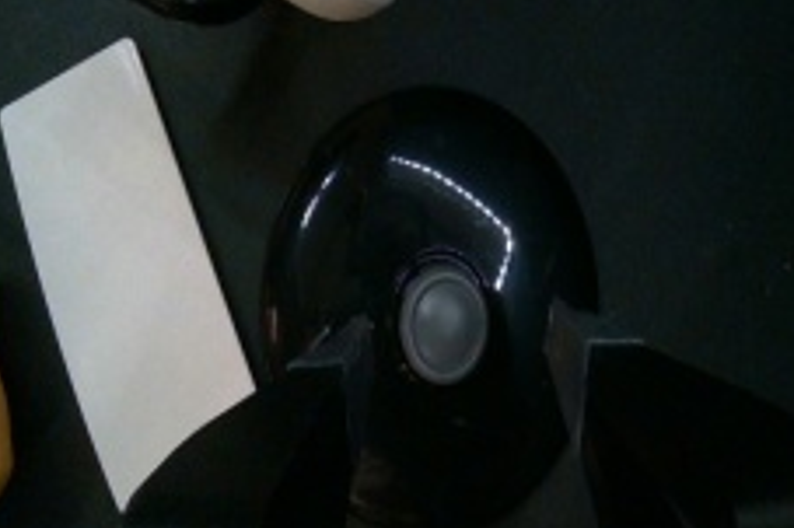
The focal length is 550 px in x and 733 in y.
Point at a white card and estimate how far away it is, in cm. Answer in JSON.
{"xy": [145, 333], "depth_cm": 16.9}
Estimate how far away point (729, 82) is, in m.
0.19
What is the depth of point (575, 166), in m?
0.18
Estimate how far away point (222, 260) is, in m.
0.17
